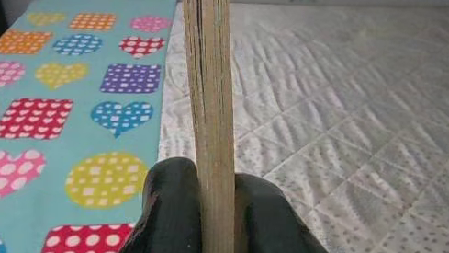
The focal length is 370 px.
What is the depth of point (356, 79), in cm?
90.2
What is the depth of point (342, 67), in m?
0.950
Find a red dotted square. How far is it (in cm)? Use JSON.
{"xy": [38, 119], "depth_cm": 75.7}
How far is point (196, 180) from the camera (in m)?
0.080
